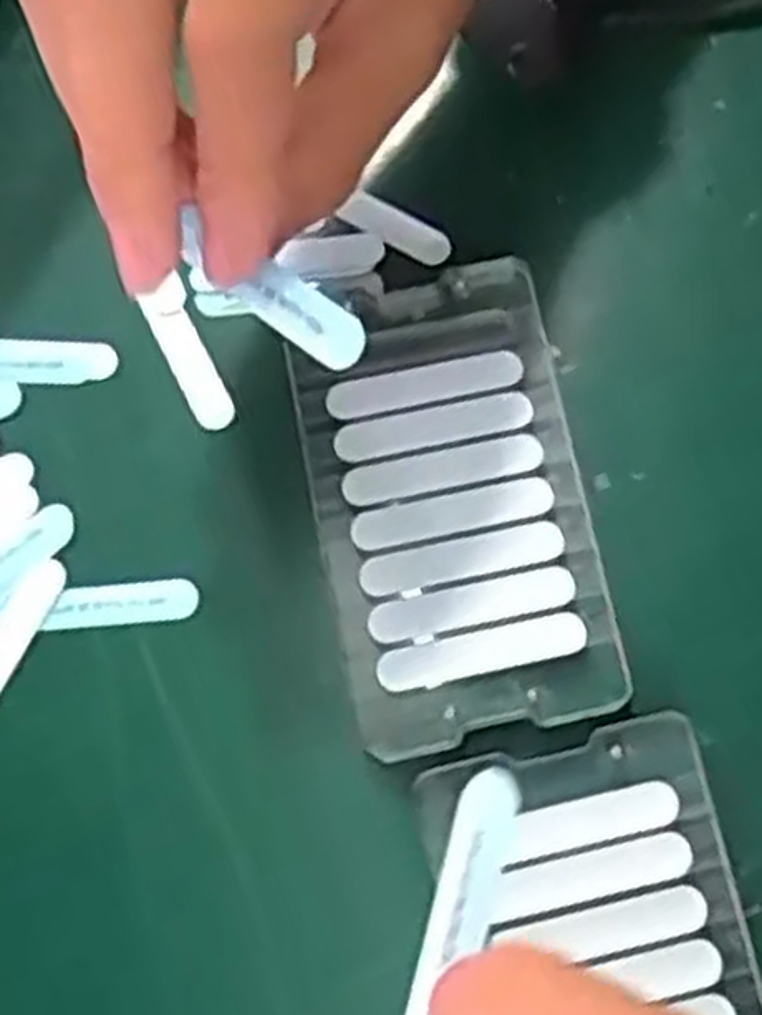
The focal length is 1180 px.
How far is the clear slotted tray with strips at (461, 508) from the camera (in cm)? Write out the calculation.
Edges: (445, 269), (547, 729)
Real size ≈ 12.2 cm
Apparent size = √((547 − 445)² + (729 − 269)²) = 471 px
Distance from the camera = focal length × real size ÷ apparent size = 1180 × 12.2 ÷ 471 = 30.6 cm
